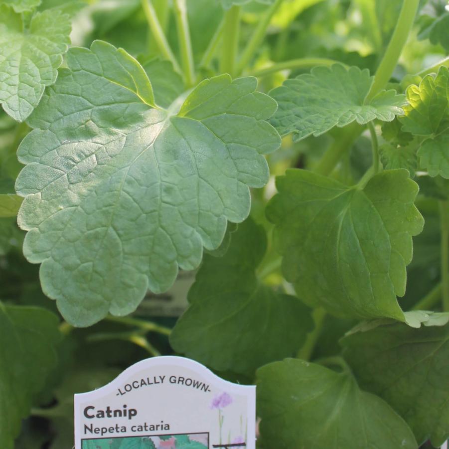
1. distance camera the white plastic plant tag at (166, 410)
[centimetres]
25.1
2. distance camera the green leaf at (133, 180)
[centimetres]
24.6
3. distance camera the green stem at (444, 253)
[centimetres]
31.2
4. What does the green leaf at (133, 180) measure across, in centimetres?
6.1
